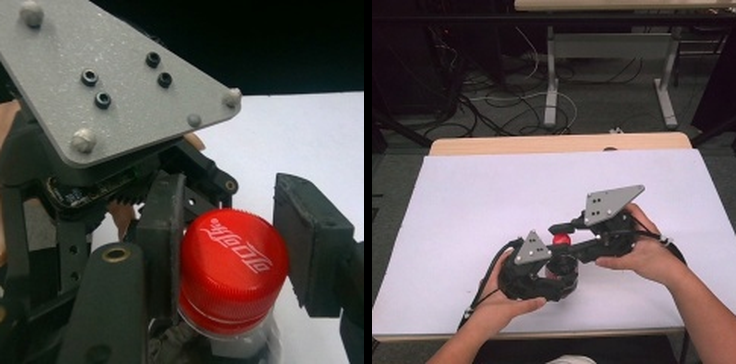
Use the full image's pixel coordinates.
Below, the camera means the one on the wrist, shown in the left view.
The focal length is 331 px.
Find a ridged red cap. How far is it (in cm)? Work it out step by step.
Location: (231, 269)
Endpoints: (232, 336), (236, 210)
Span in the image = √((236 − 232)² + (336 − 210)²) = 126 px
Physical span ≈ 3.9 cm
Distance = focal length × physical span / span in the image = 331 × 3.9 / 126 = 10.2 cm
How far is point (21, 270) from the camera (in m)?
0.114
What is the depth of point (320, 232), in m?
0.073
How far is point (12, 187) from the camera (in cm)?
11.9
